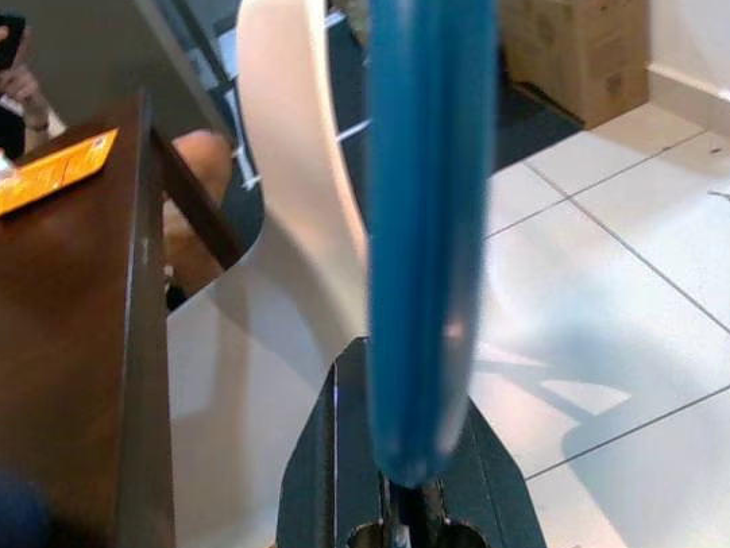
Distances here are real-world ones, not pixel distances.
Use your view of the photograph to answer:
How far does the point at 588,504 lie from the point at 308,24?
76.0 cm

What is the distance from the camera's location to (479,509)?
0.223 ft

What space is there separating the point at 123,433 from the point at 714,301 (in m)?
1.008

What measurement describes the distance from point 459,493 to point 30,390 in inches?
12.73

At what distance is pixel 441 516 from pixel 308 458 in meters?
0.020

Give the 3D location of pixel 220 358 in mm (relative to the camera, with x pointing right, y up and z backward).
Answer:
(-182, -105, -680)

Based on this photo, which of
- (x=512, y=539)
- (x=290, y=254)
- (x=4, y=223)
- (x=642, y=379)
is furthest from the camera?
(x=642, y=379)

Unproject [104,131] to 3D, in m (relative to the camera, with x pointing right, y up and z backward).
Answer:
(-0.322, 0.176, -0.662)

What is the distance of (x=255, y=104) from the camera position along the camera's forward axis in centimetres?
62.3

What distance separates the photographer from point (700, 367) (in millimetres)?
900

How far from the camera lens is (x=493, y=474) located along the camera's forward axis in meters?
0.073

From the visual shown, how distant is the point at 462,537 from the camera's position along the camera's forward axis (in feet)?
0.219

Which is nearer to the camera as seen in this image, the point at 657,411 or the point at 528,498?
the point at 528,498

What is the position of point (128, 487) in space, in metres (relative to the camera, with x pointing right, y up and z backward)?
(-0.108, -0.097, -0.243)

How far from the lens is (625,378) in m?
0.930

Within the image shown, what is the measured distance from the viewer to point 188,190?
77.3 cm

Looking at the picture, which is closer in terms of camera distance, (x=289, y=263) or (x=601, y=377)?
(x=289, y=263)

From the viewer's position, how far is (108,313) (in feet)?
1.130

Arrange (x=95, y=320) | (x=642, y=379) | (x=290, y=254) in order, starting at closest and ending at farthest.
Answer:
(x=95, y=320), (x=290, y=254), (x=642, y=379)

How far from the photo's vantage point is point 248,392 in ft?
2.054

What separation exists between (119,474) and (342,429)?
20.9 cm

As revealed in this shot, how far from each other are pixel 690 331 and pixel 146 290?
35.66 inches
